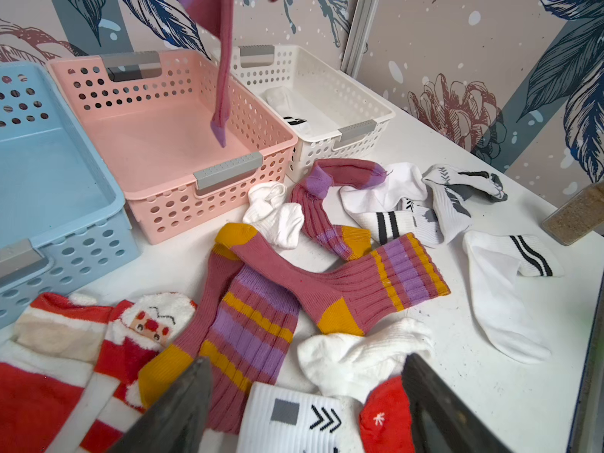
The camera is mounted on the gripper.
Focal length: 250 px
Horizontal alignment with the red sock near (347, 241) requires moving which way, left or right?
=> Measured against the claw, the red sock near (347, 241) lies right.
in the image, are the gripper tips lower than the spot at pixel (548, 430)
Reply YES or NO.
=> NO.
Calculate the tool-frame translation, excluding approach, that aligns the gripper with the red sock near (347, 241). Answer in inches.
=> The sideways and vertical offset from the gripper's axis to the red sock near (347, 241) is 2.2 inches to the right and 3.2 inches down.
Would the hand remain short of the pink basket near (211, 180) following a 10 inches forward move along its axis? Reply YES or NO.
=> NO
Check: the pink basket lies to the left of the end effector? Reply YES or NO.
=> YES
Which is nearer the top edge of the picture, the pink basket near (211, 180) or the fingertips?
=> The pink basket near (211, 180) is closer to the top edge than the fingertips.
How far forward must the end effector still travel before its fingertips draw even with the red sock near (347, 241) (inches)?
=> In the gripper's forward direction, the gap from the tips to the red sock near (347, 241) measures 8.5 inches.
